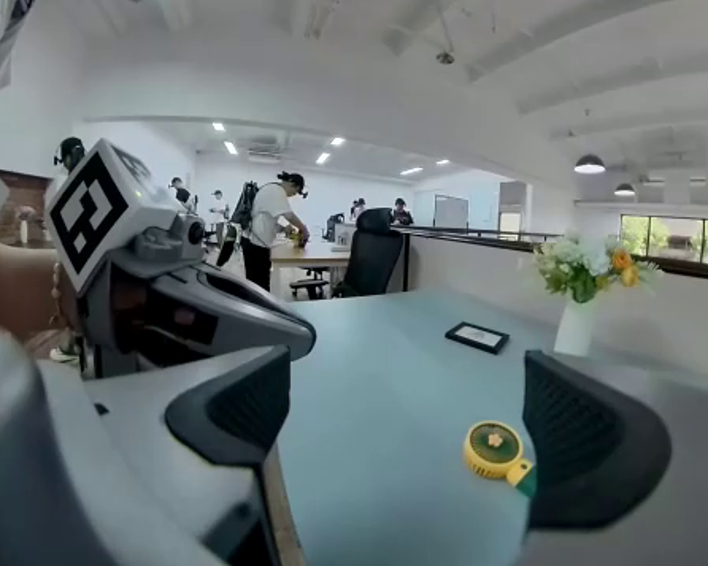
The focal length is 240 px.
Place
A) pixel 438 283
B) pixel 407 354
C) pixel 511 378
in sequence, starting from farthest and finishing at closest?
1. pixel 438 283
2. pixel 407 354
3. pixel 511 378

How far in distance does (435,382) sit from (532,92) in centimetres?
486.5

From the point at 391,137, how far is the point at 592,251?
10.726ft

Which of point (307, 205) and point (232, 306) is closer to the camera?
point (232, 306)

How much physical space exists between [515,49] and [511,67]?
396mm

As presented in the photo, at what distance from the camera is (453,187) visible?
4906mm

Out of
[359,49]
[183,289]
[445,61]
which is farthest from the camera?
[359,49]

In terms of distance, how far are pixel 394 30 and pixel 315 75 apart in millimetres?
1211

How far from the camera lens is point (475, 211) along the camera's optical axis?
4844mm

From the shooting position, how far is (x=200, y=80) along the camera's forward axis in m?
2.023

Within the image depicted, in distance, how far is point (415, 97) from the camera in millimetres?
2764

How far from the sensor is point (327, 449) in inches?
12.81

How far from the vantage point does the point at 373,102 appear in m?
2.671

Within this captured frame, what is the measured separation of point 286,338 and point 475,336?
0.605m

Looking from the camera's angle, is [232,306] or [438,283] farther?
[438,283]

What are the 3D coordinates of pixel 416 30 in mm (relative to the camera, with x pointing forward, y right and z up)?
(1883, 625, 3064)

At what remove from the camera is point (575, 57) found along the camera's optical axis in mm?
1442

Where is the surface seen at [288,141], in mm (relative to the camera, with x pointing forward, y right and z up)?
(4760, -1574, 3049)

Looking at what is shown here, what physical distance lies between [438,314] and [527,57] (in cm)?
395.0

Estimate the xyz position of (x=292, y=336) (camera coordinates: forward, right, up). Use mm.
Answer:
(157, -39, -35)

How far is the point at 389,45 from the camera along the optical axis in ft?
7.637

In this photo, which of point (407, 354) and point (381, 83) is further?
point (381, 83)

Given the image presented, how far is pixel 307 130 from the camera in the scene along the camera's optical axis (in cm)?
266.6
